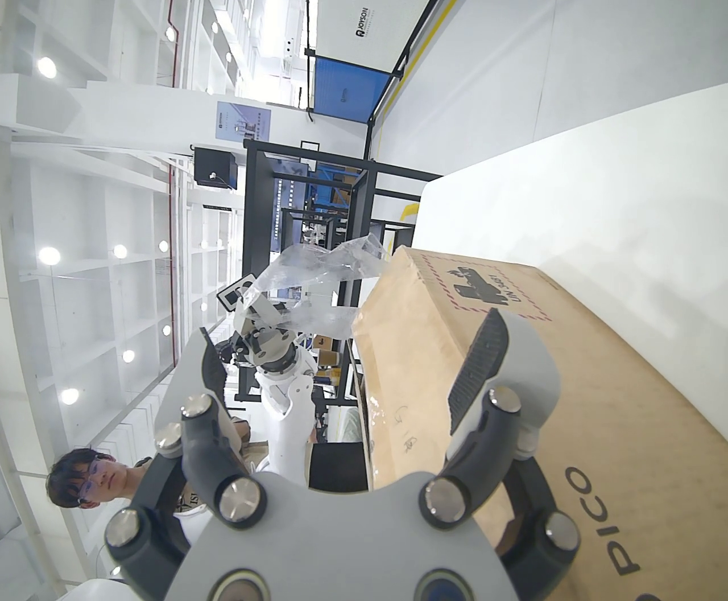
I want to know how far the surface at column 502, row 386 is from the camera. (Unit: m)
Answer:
About 0.072 meters.
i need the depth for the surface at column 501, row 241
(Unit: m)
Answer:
About 0.378 meters.
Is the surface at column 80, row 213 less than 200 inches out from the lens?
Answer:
Yep.
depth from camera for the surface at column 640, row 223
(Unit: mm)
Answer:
About 205 millimeters.
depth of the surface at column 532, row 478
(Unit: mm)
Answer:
About 72 millimeters.
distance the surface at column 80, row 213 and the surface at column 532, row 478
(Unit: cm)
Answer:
About 499.5 centimeters.
